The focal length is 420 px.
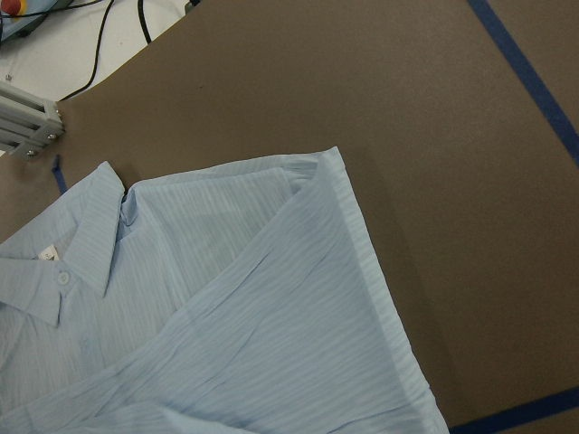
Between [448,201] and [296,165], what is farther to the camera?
[296,165]

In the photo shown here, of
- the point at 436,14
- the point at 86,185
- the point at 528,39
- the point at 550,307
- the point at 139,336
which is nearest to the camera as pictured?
the point at 550,307

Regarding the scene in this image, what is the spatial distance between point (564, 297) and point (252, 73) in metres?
0.28

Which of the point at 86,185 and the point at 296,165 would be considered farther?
the point at 86,185

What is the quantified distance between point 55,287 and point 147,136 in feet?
0.57

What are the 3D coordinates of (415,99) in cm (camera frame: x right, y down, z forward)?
(8.8, -8.1, 29.3)

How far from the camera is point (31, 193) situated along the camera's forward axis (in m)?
0.45

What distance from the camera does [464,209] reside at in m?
0.27

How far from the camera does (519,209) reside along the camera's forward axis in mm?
256

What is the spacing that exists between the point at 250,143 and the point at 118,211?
0.462 feet

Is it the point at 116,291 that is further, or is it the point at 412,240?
the point at 116,291

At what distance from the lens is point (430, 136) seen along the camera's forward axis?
0.28 meters

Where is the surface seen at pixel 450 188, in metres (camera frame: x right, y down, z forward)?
(0.105, -0.018, 0.274)

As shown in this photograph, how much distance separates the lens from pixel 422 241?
276 millimetres

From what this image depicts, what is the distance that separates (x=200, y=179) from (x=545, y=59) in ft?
0.87

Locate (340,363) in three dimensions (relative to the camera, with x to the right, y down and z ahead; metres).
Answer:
(0.033, 0.098, 0.278)

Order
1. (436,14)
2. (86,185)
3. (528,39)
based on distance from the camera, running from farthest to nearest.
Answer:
1. (86,185)
2. (436,14)
3. (528,39)

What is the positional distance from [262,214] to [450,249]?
0.14m

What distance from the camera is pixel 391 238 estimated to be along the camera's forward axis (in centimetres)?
28.4

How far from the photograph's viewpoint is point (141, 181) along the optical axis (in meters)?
0.39

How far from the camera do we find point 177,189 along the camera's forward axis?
0.37 metres

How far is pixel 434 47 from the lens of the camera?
0.29 meters

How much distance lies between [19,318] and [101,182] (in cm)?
17.2
